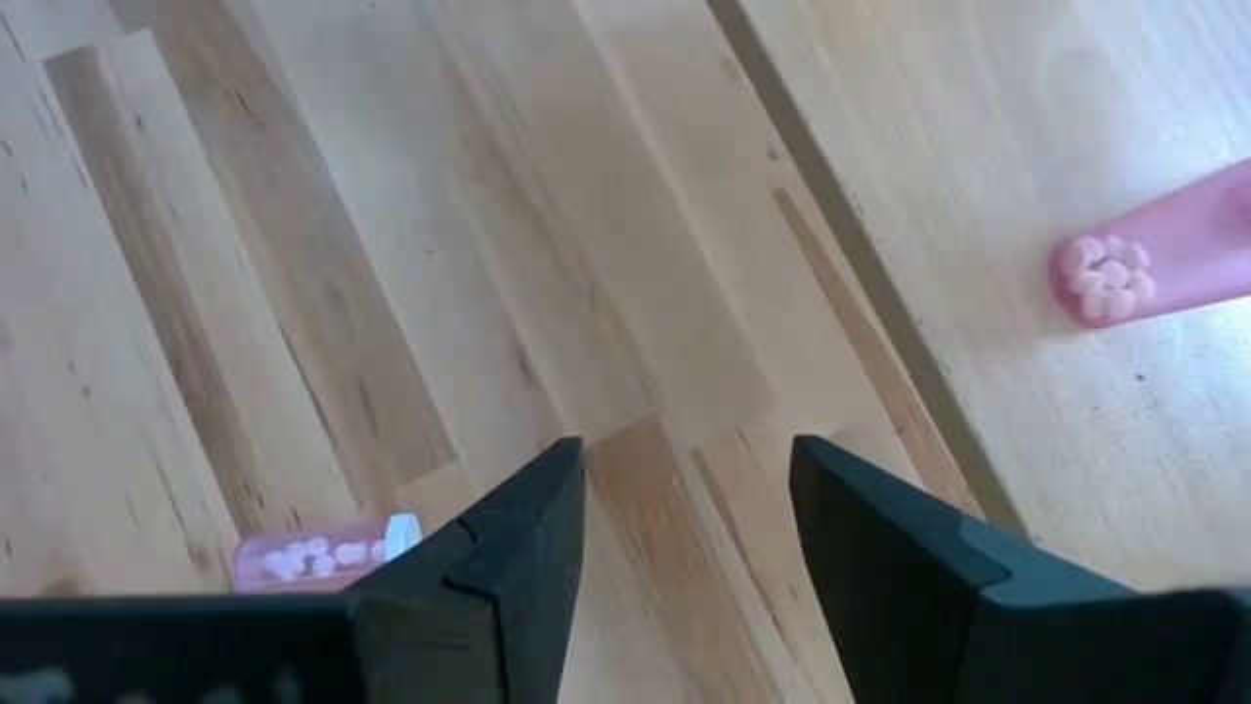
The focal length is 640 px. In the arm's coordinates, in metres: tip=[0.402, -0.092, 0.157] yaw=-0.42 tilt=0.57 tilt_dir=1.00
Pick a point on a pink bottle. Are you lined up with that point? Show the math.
Pink bottle: at (315, 560)
Where the gripper would land: (627, 474)
Offset right in the image ≈ -0.123 m
Offset up in the image ≈ -0.034 m
Image right, in the arm's axes = (cos(yaw), sin(yaw)) = (cos(-0.42), sin(-0.42)) = (0.913, -0.408)
Image up, in the arm's axes = (-sin(yaw), cos(yaw)) = (0.408, 0.913)
Move = offset right × image right + offset up × image up = -0.123 × (0.913, -0.408) + (-0.034) × (0.408, 0.913) = (-0.126, 0.019) m
Goal = tip + move = (0.402, -0.092) + (-0.126, 0.019) = (0.276, -0.073) m
Length of the move = √((-0.126)² + 0.019²) = 0.127 m
Lined up (within 0.02 m)? 0.127 ≥ 0.02, so no
